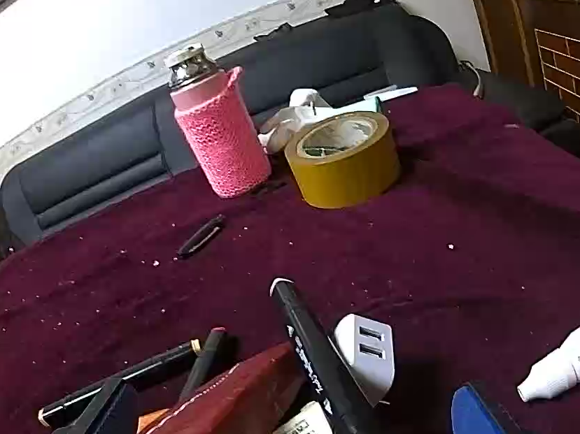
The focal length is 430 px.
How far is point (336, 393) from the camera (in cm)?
15.7
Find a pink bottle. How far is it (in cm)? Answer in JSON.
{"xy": [213, 117], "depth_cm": 45.3}
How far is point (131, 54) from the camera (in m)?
1.49
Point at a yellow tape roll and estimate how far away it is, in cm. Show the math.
Location: (345, 158)
Endpoints: (295, 177), (394, 144)
Span in the image = sqrt((394 - 295)^2 + (177 - 144)^2) = 104 px
Physical span ≈ 9.8 cm
Distance from the camera = focal length * physical span / span in the image = 430 * 9.8 / 104 = 40.5 cm
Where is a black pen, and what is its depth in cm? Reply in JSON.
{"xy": [205, 234], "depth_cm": 44.7}
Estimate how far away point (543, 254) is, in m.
0.25
